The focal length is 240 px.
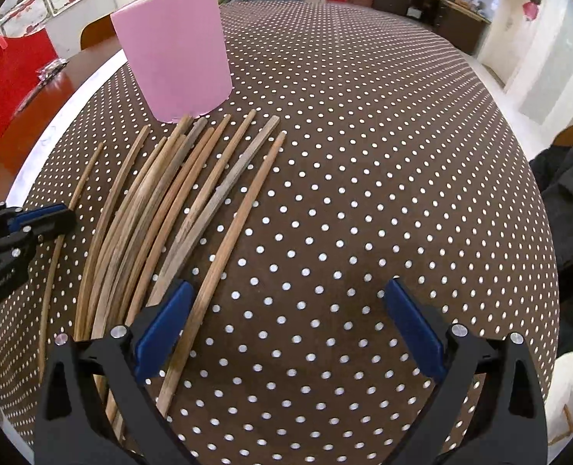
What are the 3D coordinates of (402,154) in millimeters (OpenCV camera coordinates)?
(83, -55, 151)

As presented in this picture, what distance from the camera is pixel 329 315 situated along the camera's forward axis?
11.3 cm

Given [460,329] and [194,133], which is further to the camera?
[194,133]

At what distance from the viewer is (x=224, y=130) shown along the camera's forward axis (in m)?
0.16

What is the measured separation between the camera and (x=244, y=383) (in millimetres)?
97

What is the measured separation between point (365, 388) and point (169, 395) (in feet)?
0.32

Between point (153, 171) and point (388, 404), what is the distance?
0.19 m

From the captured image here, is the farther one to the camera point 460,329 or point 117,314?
point 117,314

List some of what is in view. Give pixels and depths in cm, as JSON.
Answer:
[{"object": "dotted worktop", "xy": [366, 170], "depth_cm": 14.8}]

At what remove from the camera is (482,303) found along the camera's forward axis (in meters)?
0.11

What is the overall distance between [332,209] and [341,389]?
0.10 meters

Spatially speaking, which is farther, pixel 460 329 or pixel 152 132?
pixel 152 132

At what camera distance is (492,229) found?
130 millimetres

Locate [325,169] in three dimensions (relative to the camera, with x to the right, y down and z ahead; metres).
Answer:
(0.024, -0.039, 0.147)

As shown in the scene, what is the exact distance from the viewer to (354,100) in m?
0.17

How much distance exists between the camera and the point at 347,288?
118 mm

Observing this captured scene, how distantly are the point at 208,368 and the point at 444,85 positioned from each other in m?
0.34

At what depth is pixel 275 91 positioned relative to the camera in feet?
0.58
